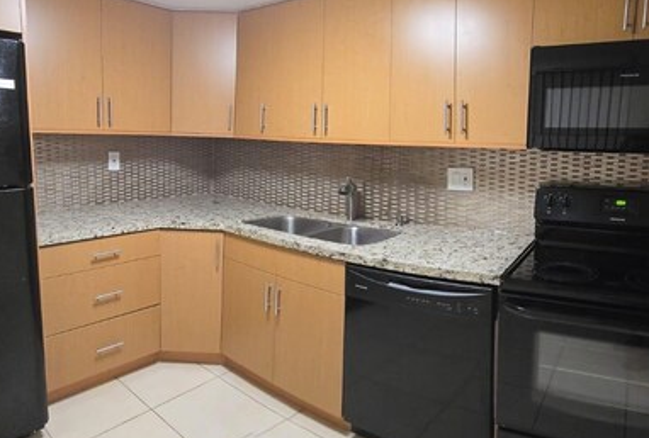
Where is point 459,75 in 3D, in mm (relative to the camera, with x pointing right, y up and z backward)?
(549, 601, -2113)

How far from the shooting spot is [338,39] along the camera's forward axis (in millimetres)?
2388

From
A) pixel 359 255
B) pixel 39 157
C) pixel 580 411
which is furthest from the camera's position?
pixel 39 157

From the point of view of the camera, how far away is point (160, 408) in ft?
7.31

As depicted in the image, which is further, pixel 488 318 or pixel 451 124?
pixel 451 124

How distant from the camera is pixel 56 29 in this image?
7.21 ft

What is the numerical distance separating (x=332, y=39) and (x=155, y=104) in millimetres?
1079

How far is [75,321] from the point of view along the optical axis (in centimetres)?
218

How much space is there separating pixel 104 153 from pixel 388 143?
1.72m

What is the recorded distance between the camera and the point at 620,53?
179cm

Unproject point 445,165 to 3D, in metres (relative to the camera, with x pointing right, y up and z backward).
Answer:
(0.59, 0.27, -2.50)

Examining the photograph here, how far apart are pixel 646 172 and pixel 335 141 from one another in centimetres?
129

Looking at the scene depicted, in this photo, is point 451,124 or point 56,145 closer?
point 451,124

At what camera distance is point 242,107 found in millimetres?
2797

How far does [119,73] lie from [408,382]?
2115 mm

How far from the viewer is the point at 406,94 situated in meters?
2.23

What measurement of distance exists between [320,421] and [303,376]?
9.1 inches

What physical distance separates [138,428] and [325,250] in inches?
46.0

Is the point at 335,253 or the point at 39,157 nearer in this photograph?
the point at 335,253

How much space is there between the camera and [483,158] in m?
2.40

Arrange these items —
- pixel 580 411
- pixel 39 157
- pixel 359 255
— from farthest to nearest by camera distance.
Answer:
pixel 39 157, pixel 359 255, pixel 580 411

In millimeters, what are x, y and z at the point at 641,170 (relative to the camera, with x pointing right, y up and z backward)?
(1257, 193, -2133)

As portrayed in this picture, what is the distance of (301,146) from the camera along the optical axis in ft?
9.74
